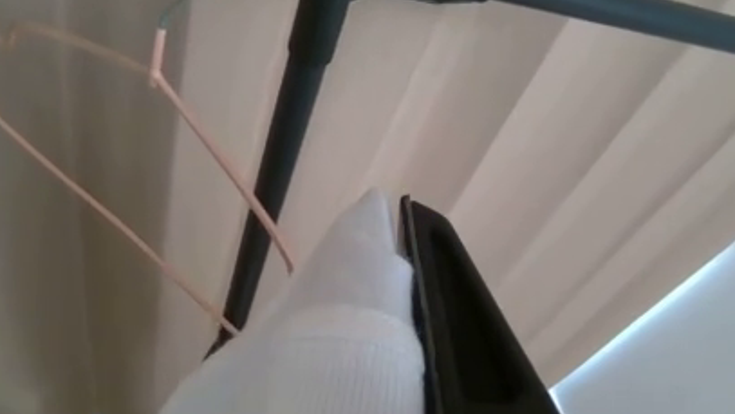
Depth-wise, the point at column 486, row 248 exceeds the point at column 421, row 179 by 15.0 centimetres.
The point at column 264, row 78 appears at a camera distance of 63.2 centimetres.
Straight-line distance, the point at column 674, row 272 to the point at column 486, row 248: 45.8 centimetres.
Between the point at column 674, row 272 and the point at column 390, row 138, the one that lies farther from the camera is the point at column 674, row 272.
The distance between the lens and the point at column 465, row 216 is 86.7 centimetres.
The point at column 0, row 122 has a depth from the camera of 57.2 centimetres.
